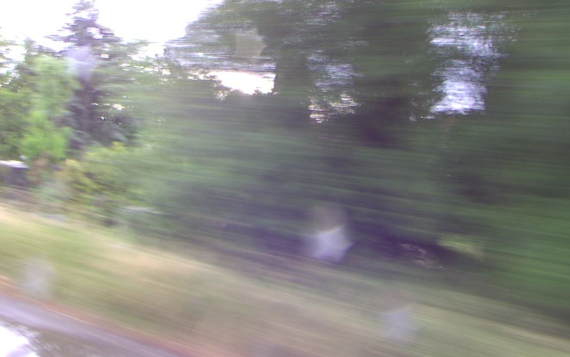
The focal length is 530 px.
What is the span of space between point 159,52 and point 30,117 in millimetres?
18483

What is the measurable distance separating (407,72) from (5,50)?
26.6m

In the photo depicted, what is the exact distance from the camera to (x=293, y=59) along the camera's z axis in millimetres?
4853

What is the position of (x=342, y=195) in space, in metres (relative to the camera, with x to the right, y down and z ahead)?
(0.53, 0.15, 5.09)

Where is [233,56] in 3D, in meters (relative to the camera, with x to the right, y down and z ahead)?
(-0.53, -1.19, 5.34)

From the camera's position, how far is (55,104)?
20.1m

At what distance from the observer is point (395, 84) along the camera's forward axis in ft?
15.2

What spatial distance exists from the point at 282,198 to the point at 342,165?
0.74 metres

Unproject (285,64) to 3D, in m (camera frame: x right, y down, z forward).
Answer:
(0.00, -1.02, 4.97)

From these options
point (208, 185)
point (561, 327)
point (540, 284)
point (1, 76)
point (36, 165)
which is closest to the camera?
point (540, 284)

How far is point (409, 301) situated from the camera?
4237 millimetres

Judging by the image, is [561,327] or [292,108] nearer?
[561,327]

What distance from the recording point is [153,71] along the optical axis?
258 inches

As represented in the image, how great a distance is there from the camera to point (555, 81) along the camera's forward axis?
3294 millimetres

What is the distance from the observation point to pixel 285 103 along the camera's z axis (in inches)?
182

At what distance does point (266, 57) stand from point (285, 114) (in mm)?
599

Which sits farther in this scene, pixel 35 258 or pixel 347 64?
pixel 35 258

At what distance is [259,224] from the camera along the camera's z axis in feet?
16.5

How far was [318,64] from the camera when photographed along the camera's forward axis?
16.1 feet

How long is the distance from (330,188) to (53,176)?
2049 cm

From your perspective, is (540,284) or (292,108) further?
(292,108)

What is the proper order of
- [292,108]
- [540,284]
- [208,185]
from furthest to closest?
[292,108] → [208,185] → [540,284]

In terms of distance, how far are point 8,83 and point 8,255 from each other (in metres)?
25.3
